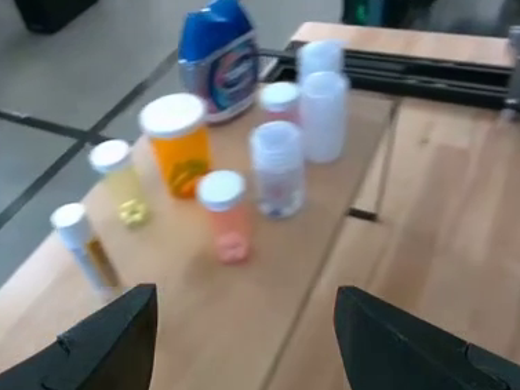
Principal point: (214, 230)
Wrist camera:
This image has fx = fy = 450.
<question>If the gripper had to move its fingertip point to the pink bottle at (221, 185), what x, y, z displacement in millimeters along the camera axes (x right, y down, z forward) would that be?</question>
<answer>(-6, -45, 150)</answer>
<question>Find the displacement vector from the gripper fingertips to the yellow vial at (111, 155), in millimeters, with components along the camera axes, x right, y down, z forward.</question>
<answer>(-79, -69, 188)</answer>
